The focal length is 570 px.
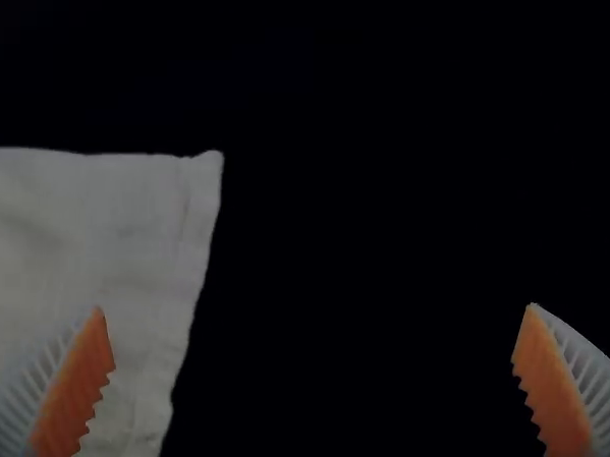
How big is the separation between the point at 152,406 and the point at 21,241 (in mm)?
132

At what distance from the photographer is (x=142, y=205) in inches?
11.45

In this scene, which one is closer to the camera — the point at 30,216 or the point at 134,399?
the point at 134,399

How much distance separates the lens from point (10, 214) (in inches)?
11.91

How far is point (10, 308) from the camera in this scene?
10.96 inches

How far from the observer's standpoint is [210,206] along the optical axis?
0.924 ft

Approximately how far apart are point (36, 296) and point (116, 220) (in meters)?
0.065

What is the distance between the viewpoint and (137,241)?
0.281 meters

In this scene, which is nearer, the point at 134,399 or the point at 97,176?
the point at 134,399

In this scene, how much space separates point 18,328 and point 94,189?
92mm

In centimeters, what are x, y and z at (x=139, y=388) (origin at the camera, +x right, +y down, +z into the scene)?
(-7.9, 7.6, 24.9)

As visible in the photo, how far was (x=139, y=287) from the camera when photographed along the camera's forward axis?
270mm

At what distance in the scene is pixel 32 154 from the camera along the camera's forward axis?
32.4cm

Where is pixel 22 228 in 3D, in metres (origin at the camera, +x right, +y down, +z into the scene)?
(-0.168, 0.000, 0.297)

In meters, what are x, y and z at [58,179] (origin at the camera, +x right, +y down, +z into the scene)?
(-0.149, -0.030, 0.311)

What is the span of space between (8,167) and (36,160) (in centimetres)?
2.4

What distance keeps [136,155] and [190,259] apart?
0.078m

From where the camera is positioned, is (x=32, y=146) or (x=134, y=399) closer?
(x=134, y=399)

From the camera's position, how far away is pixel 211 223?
0.278 metres

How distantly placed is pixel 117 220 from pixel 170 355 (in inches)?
3.29

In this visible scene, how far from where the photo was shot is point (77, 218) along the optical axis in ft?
0.970
